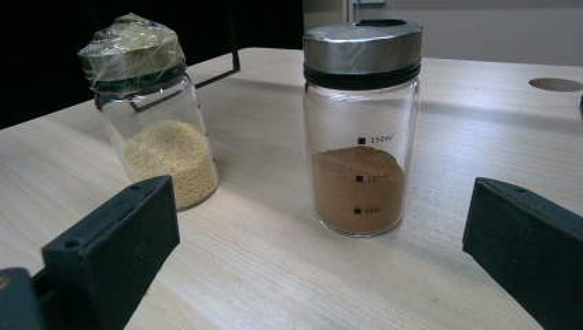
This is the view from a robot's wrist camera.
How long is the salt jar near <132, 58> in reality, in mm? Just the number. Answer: 122
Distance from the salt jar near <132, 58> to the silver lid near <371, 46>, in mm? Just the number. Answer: 122
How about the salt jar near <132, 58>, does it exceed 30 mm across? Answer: Yes
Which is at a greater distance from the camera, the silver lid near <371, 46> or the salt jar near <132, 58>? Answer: salt jar
